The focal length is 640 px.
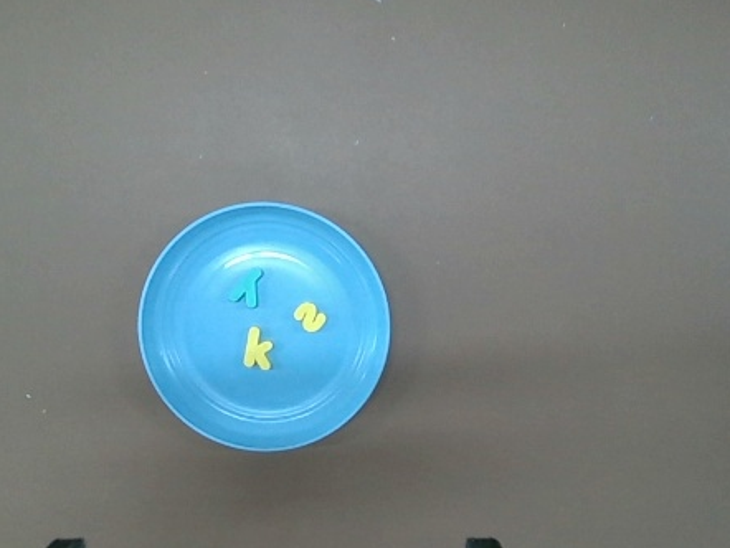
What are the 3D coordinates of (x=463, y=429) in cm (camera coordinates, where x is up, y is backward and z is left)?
(-13.1, -53.6, -8.2)

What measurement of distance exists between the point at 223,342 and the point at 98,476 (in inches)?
6.30

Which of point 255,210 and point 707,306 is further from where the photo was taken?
point 707,306

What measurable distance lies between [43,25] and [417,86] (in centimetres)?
29.9

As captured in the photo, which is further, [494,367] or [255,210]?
[494,367]

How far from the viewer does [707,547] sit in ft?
1.820

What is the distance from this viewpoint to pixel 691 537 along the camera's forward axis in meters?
0.553

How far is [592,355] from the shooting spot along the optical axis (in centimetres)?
54.0

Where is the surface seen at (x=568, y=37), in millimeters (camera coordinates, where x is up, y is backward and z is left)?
(186, -526, -159)

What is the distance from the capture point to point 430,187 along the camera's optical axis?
0.524 meters

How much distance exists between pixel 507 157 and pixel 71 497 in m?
0.460

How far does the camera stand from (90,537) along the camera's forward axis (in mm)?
519

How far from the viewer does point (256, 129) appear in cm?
51.3

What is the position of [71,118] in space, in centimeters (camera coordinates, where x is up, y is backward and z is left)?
(12.5, -50.2, 23.4)

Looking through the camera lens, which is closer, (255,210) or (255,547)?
(255,210)

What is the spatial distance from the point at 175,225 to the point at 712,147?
43.6 cm

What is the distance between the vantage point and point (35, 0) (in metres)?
0.496

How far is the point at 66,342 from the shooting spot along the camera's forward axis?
0.510 m

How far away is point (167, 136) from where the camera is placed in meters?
0.508

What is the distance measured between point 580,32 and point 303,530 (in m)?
0.465

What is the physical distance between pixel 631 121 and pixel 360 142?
0.712 feet
